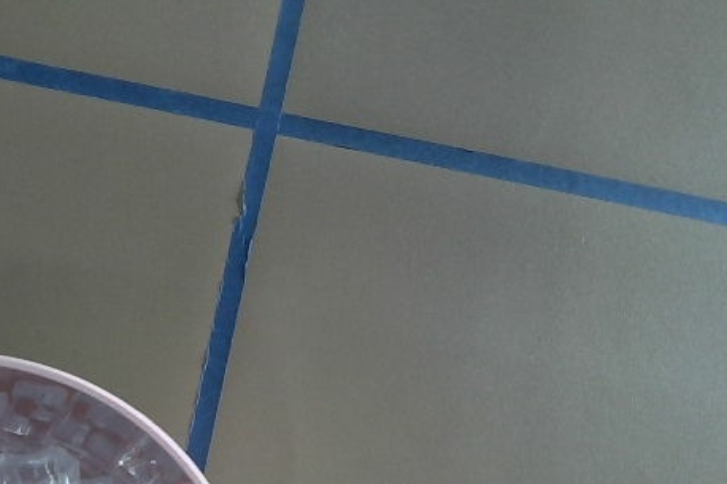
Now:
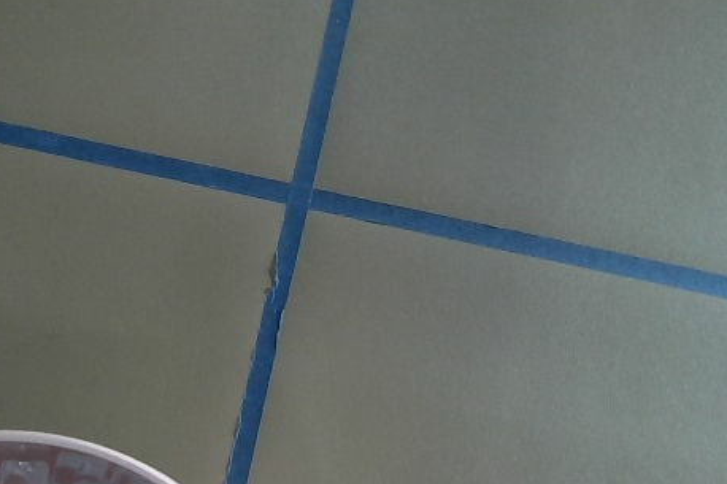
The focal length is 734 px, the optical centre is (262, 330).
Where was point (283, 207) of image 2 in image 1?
[250, 132]
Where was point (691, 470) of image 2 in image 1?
[670, 399]
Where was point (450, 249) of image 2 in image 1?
[423, 174]
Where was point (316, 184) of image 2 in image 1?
[284, 108]
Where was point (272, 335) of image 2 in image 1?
[240, 265]
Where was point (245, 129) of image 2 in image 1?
[210, 50]
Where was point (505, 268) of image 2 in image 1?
[480, 194]
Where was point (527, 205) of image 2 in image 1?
[504, 127]
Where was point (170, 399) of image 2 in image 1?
[136, 332]
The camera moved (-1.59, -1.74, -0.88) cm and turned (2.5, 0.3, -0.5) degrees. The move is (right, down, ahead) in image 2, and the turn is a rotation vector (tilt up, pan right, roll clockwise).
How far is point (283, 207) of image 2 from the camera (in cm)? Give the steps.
In image 1: (250, 132)
Lens distortion: small
With the camera's turn undone = (250, 132) rotated by (-2.5, -0.3, 0.5) degrees = (248, 166)
Disparity in y = 166 − 207 = -41 px
Pixels from centre = 166 − 330 = -164 px
Depth = (focal length × move down − pixels from centre × move ahead) ÷ disparity = (734 × (-1.74) − (-164) × (-0.88)) ÷ (-41) = (-1277.16 − 144.32) ÷ (-41) = -1421.48 ÷ (-41) = 34.7 cm
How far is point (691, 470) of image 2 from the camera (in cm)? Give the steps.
In image 1: (670, 399)
Lens distortion: small
With the camera's turn undone = (670, 399) rotated by (-2.5, -0.3, 0.5) degrees = (666, 435)
Disparity in y = 435 − 470 = -35 px
Pixels from centre = 435 − 330 = 105 px
Depth = (focal length × move down − pixels from centre × move ahead) ÷ disparity = (734 × (-1.74) − 105 × (-0.88)) ÷ (-35) = (-1277.16 − (-92.4)) ÷ (-35) = -1184.76 ÷ (-35) = 33.9 cm
